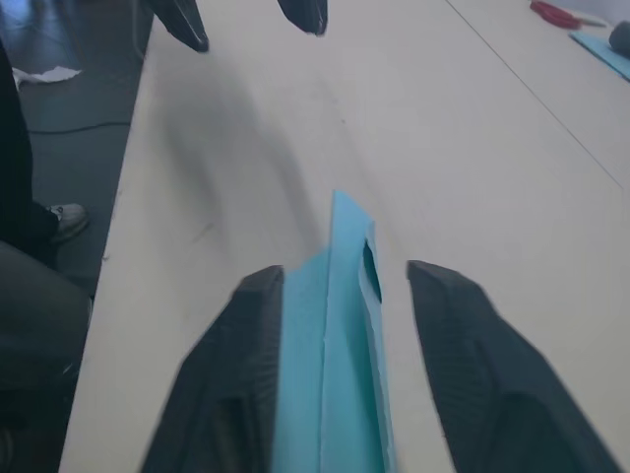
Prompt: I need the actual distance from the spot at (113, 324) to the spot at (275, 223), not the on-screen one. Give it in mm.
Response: Estimated: 87 millimeters.

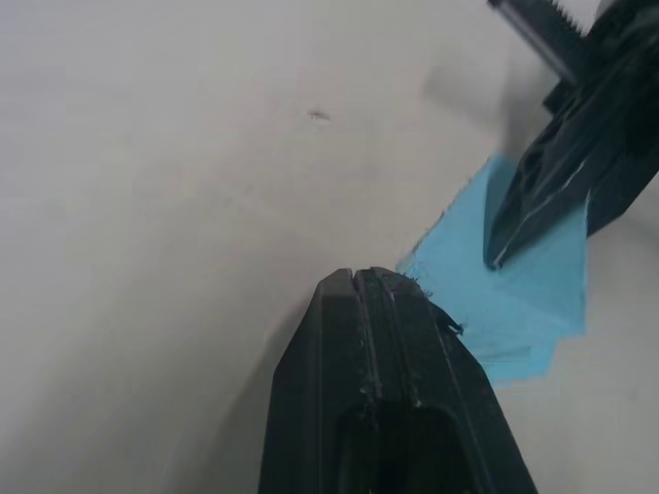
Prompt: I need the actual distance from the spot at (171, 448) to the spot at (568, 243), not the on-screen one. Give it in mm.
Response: Estimated: 123 millimeters.

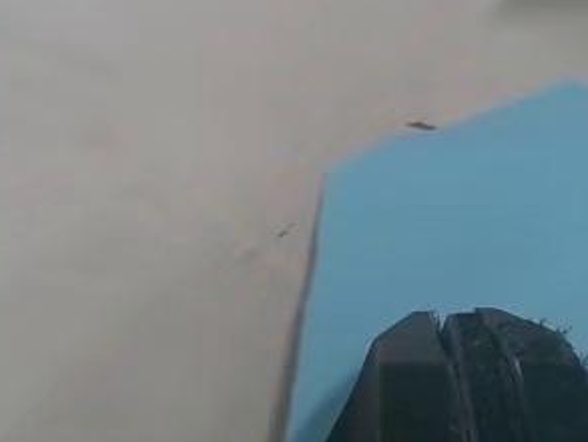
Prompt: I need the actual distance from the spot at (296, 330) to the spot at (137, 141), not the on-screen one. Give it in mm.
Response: Estimated: 55 millimeters.

